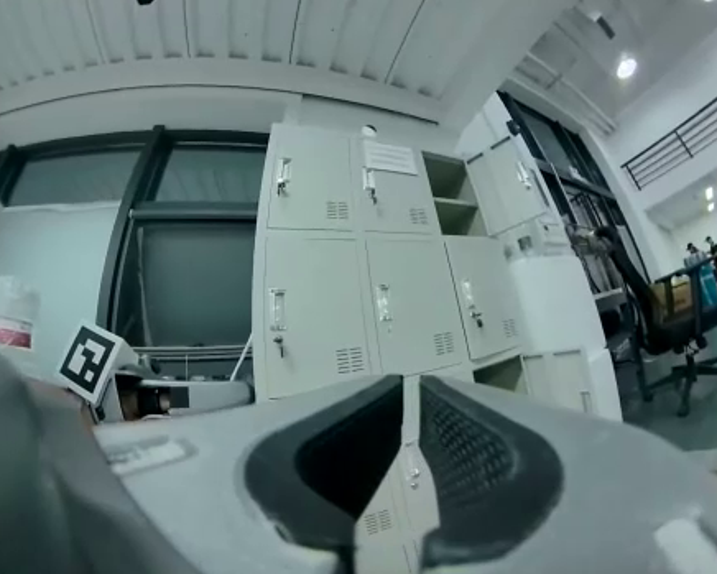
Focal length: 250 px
farther from camera (the spot at pixel (x=309, y=176) vs the spot at pixel (x=249, y=393)) ... The spot at pixel (x=309, y=176)
estimated depth of the locker fronts located at (x=370, y=273) ... 755 mm
depth of the spot at pixel (x=349, y=211) ... 797 mm
measured depth of the spot at pixel (x=411, y=145) ... 963 mm
the spot at pixel (x=508, y=333) camera depth ... 801 mm
